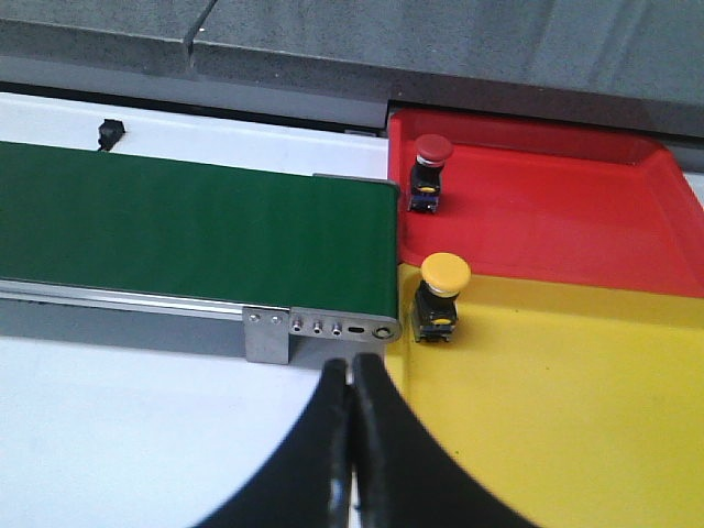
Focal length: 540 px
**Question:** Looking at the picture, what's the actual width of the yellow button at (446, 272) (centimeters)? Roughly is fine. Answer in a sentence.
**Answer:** To grasp the yellow button at (446, 272), the gripper must open about 4 centimeters.

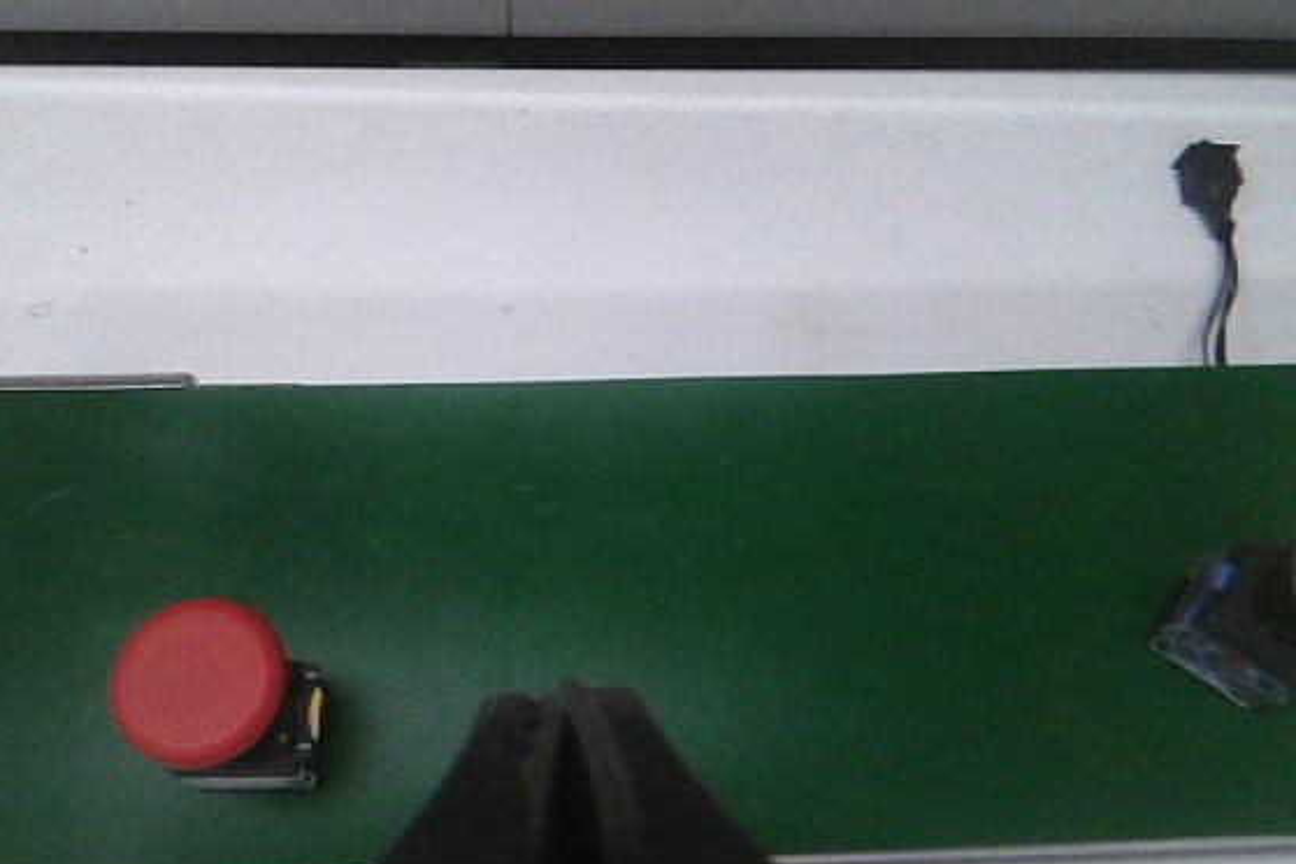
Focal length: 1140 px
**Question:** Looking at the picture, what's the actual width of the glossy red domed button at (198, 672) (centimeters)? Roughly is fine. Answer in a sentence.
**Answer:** To grasp the glossy red domed button at (198, 672), the gripper must open about 4 centimeters.

